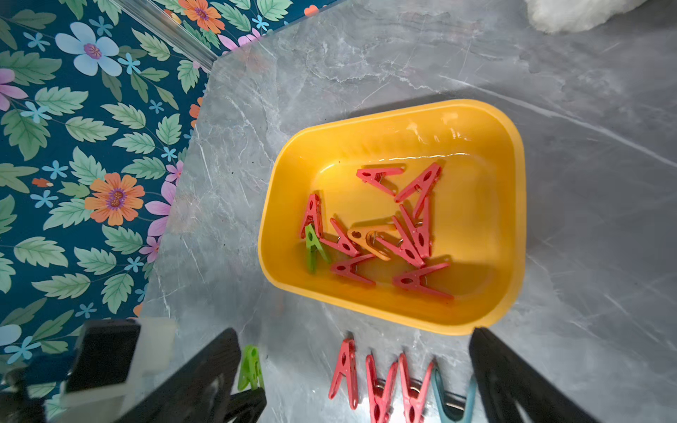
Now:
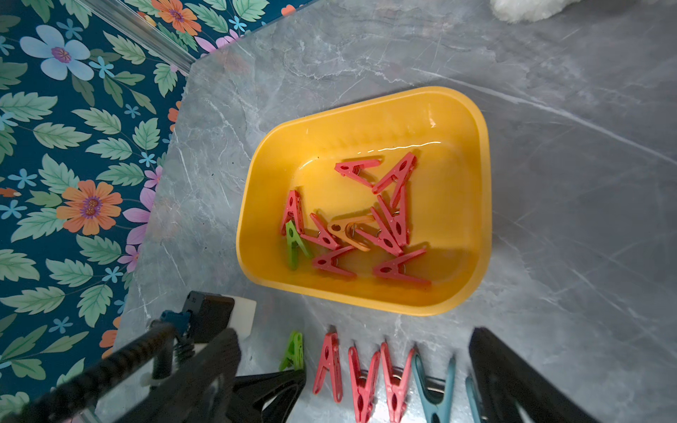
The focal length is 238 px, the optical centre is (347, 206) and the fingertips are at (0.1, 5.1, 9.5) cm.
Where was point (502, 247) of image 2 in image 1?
[530, 266]
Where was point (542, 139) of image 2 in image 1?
[577, 156]
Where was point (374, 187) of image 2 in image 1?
[397, 196]
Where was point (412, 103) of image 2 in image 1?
[441, 114]
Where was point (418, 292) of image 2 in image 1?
[440, 307]
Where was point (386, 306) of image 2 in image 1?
[406, 320]
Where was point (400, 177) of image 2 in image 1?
[424, 187]
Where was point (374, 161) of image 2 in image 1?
[396, 169]
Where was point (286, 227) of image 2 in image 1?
[305, 231]
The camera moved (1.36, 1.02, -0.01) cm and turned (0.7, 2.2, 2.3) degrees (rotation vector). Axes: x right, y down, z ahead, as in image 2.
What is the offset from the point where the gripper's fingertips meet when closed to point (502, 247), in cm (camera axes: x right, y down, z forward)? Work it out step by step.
Match in image 1: (530, 266)
Lens distortion: small
With the camera's turn undone = (530, 266) rotated by (-0.7, -2.2, -2.3) degrees = (519, 260)
Disparity in x = 519 - 502 = 17 px
Pixels from centre = 519 - 347 = 172 px
Depth = (focal length · move right - pixels from centre · move ahead) / disparity = (238 · 1.36 - 172 · (-0.01)) / 17 = (323.68 - (-1.72)) / 17 = 325.4 / 17 = 19.1 cm
Right of the camera ≈ 12.4 cm
Down from the camera ≈ 3.1 cm
Offset = (right, down, depth) - fingertips = (12.4, 3.1, 19.1) - (0.1, 5.1, 9.5) = (12.3, -2.0, 9.6) cm
Between the fingers? no
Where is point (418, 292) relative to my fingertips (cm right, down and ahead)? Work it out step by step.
Match in image 1: (440, 307)
Lens distortion: small
With the camera's turn undone = (440, 307) rotated by (-0.7, -2.2, -2.3) degrees = (434, 305)
Disparity in x = 434 - 418 = 16 px
Pixels from centre = 434 - 347 = 87 px
Depth = (focal length · move right - pixels from centre · move ahead) / disparity = (238 · 1.36 - 87 · (-0.01)) / 16 = (323.68 - (-0.87)) / 16 = 324.55 / 16 = 20.3 cm
Right of the camera ≈ 6.1 cm
Down from the camera ≈ 6.9 cm
Offset = (right, down, depth) - fingertips = (6.1, 6.9, 20.3) - (0.1, 5.1, 9.5) = (6.0, 1.8, 10.8) cm
Between the fingers? no
